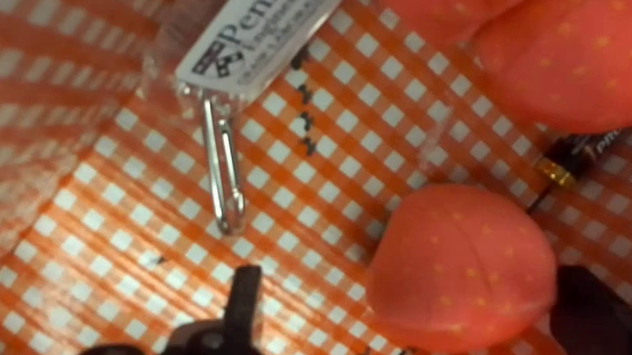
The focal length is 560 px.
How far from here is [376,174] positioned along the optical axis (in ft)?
0.61

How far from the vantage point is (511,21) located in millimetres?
150

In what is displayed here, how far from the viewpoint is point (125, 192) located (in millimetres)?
176

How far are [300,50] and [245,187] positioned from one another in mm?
46

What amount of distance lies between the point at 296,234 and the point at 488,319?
69mm

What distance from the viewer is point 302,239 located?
0.620 ft

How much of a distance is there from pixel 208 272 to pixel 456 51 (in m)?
0.11

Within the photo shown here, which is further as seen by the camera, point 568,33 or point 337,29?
point 337,29

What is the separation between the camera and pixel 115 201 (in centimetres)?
17.6

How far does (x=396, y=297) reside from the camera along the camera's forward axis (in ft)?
0.50

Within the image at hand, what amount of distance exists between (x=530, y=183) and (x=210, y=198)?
0.11 metres

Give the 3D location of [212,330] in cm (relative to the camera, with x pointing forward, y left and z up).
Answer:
(11.6, 2.2, -3.2)

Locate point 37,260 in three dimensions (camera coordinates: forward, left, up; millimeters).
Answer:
(176, 89, -27)

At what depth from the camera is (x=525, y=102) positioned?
0.519 ft

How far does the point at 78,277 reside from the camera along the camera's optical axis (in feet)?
0.59

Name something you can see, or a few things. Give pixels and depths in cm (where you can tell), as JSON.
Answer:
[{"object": "labelled bottle", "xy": [273, 21]}, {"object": "red-orange fruit", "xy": [461, 270], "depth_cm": 14.6}]

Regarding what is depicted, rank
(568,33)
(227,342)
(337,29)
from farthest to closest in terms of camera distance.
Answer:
1. (337,29)
2. (568,33)
3. (227,342)

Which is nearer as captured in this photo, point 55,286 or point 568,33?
point 568,33
